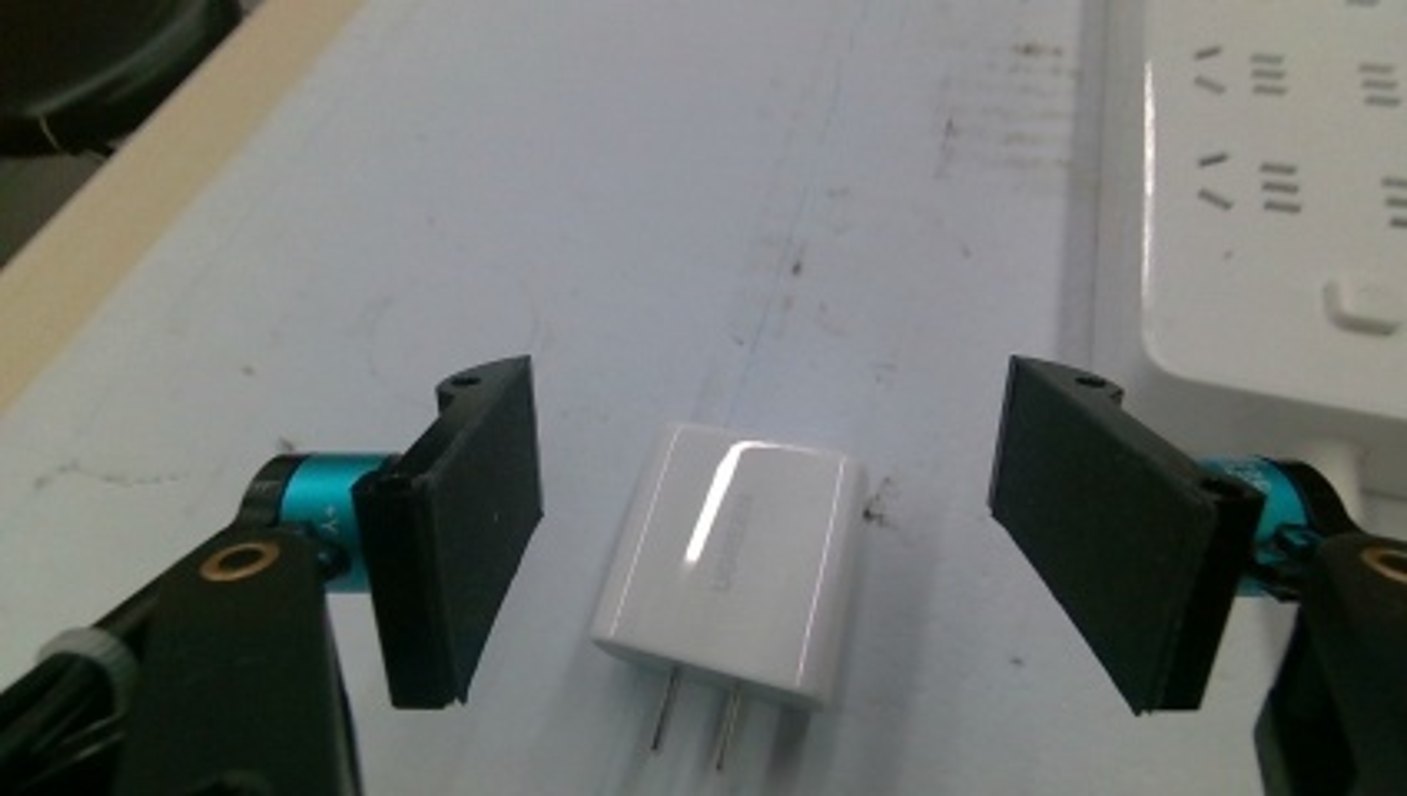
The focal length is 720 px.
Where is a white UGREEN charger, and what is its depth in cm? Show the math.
Pixel: (725, 595)
Edges: (613, 577), (841, 623)
Span in the image = √((841 − 613)² + (623 − 577)²) = 233 px
Real span ≈ 4.5 cm
Distance from the camera = focal length × real span ÷ span in the image = 720 × 4.5 ÷ 233 = 13.9 cm
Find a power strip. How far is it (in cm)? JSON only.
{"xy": [1252, 203], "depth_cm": 16.8}
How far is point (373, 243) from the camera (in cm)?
22.9
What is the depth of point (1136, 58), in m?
0.202
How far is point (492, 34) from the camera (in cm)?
27.6
